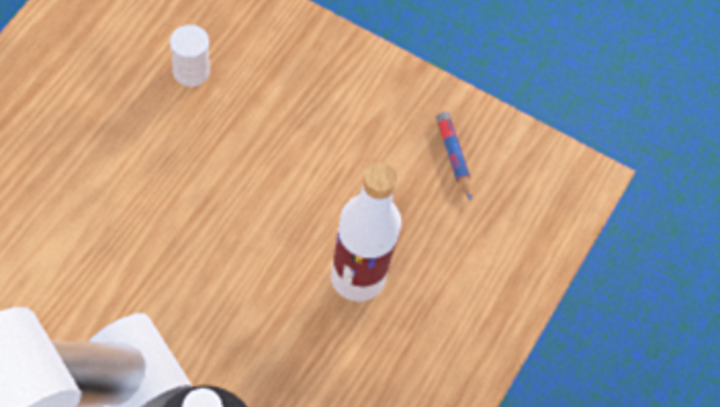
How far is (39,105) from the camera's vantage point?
4.579 feet

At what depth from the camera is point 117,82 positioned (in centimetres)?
141.9

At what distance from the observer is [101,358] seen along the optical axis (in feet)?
3.254

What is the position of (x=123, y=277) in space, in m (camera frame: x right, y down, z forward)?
(-0.259, 0.081, 1.308)

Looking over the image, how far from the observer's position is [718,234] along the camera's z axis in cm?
247.9

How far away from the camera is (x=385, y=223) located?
1181mm

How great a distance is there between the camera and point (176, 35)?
1.381m

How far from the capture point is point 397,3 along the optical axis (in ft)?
8.752

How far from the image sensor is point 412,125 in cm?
142.8

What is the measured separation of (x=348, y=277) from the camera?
1272 mm
